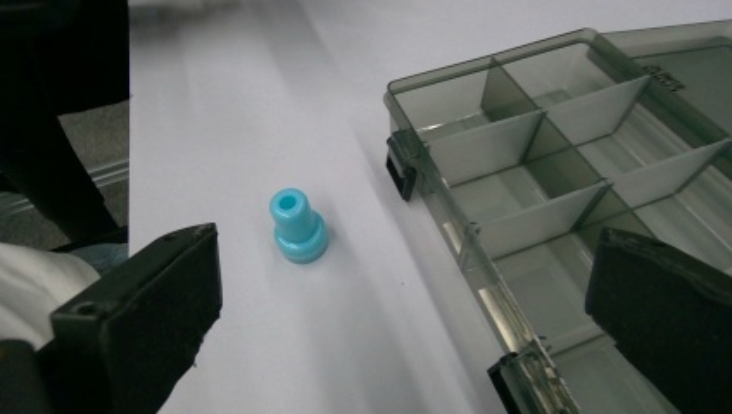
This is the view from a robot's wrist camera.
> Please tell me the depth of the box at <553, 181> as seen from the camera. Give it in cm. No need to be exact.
19 centimeters
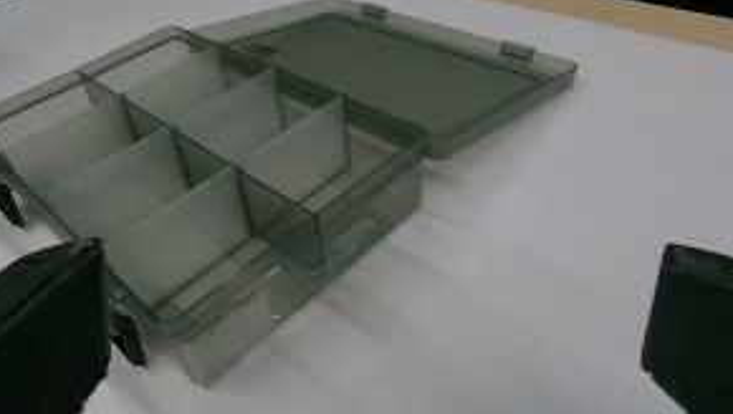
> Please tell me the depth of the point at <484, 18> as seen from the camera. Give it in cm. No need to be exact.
40 centimeters
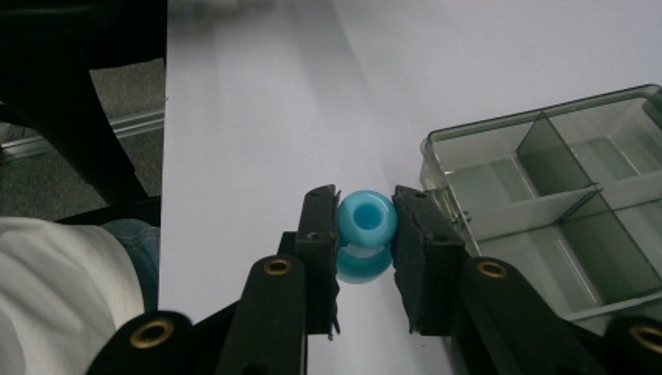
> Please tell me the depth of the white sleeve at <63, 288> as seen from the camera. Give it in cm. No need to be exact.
26 centimeters
